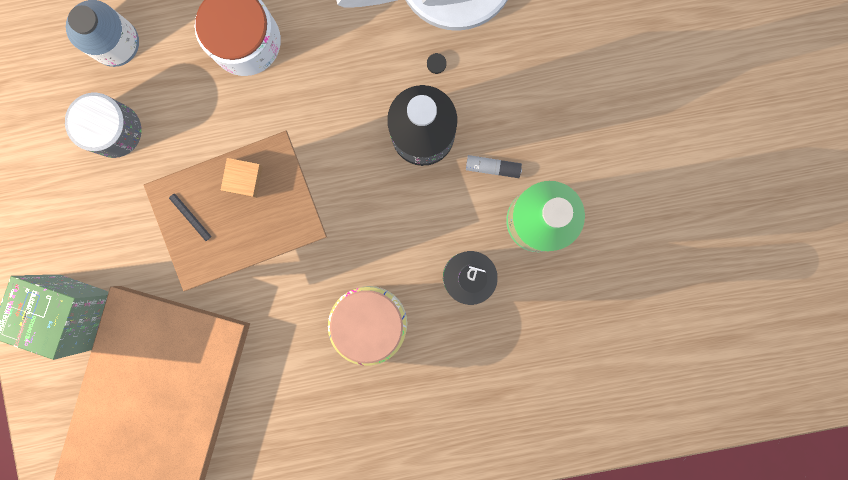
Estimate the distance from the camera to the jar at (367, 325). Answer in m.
1.8 m
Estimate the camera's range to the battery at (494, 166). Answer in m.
1.9 m
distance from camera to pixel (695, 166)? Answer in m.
1.9 m
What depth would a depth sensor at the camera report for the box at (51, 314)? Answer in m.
1.7 m
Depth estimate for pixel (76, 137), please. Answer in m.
1.8 m
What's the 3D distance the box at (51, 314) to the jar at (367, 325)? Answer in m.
0.3 m
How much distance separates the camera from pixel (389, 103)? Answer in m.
1.9 m
